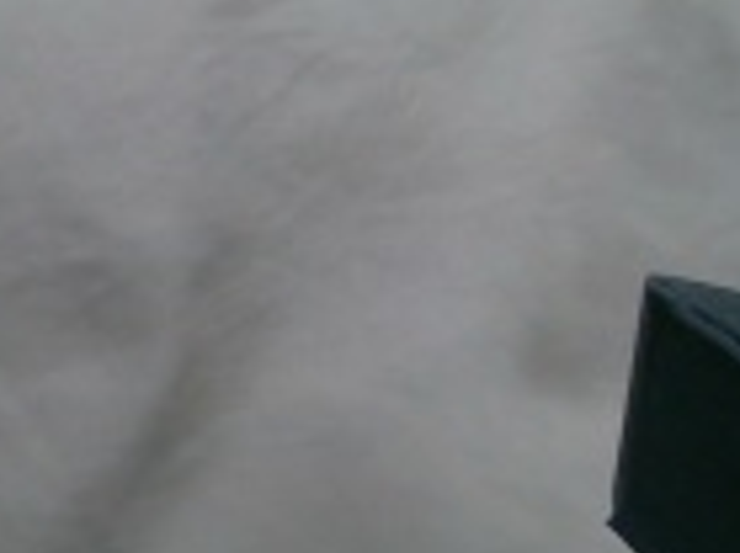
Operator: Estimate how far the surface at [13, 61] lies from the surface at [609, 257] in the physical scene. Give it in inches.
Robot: About 3.2 inches apart.
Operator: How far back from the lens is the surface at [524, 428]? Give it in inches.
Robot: 5.2 inches.
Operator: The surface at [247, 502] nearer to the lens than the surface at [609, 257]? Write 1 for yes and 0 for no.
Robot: 1
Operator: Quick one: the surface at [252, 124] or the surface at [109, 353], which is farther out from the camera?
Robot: The surface at [252, 124] lies farther out.
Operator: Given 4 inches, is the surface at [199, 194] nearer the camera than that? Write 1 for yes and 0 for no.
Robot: 0
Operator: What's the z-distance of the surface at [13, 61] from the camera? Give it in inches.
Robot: Its depth is about 5.6 inches.
